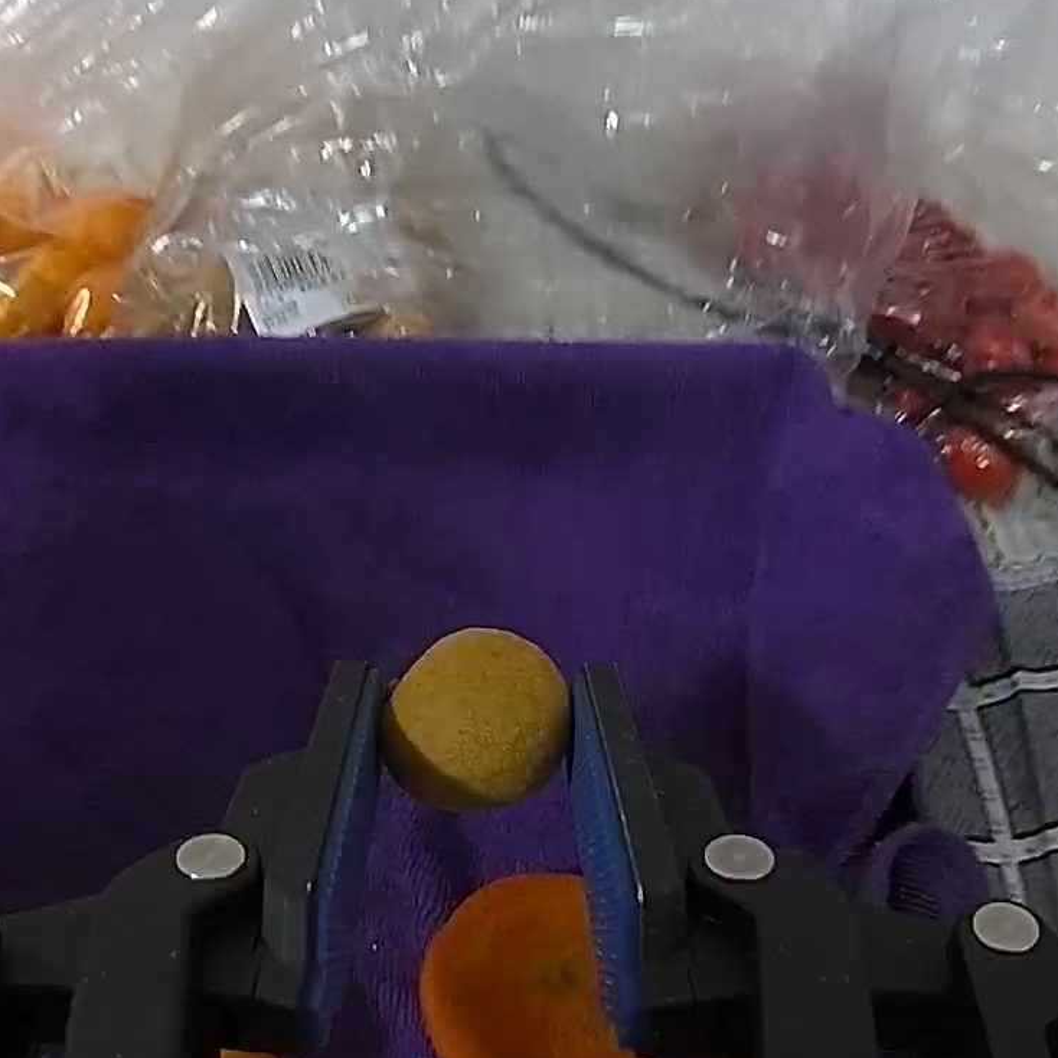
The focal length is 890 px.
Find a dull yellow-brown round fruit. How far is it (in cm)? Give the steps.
Position in the image: (476, 717)
Edge pixels: (475, 629), (475, 809)
Size in pixels = 809 - 629 = 180 px
Actual size ~ 2.4 cm
Distance = focal length * actual size / size in pixels = 890 * 2.4 / 180 = 11.9 cm
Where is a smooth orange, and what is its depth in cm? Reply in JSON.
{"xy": [509, 989], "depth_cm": 11.8}
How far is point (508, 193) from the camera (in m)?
0.22
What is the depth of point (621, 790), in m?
0.09
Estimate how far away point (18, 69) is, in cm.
25.7
